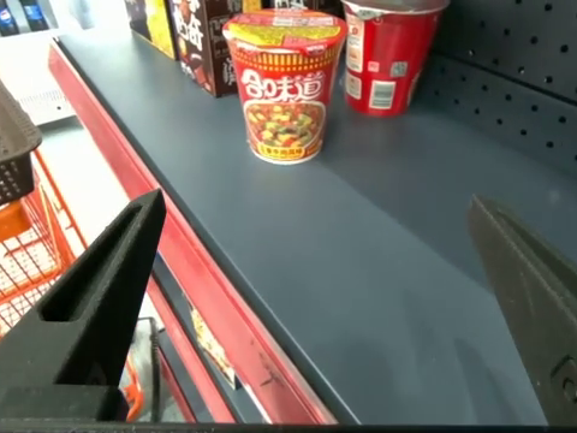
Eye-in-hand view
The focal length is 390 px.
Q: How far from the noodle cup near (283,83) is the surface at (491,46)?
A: ~20.9 centimetres.
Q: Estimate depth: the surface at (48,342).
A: ~7.1 centimetres.
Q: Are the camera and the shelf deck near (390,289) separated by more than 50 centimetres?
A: No.
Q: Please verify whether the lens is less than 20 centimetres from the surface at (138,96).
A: No.
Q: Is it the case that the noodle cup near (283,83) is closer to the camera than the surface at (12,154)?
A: Yes.
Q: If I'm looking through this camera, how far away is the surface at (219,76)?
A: ~43.2 centimetres.
